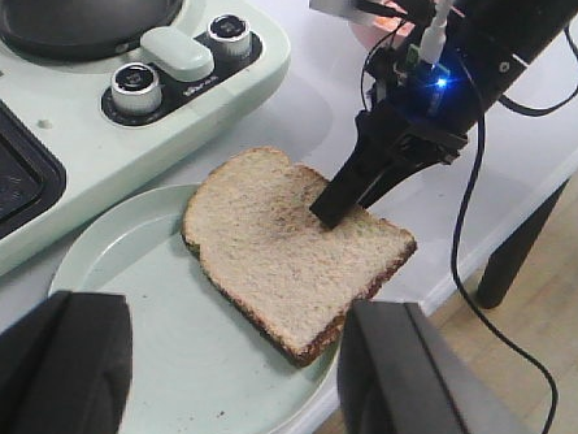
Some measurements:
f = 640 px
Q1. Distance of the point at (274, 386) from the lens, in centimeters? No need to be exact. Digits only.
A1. 39

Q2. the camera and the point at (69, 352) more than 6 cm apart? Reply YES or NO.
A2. YES

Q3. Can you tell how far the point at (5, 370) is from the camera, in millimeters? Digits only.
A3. 83

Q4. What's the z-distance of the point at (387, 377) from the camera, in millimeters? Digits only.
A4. 93

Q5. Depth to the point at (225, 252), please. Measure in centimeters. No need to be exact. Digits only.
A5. 41

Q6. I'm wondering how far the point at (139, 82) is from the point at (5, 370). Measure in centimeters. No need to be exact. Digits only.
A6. 36

